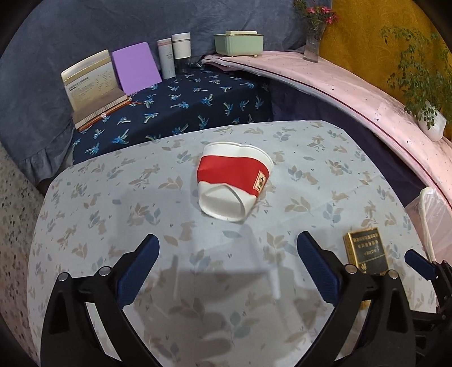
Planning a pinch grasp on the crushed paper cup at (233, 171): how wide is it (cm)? 7.5 cm
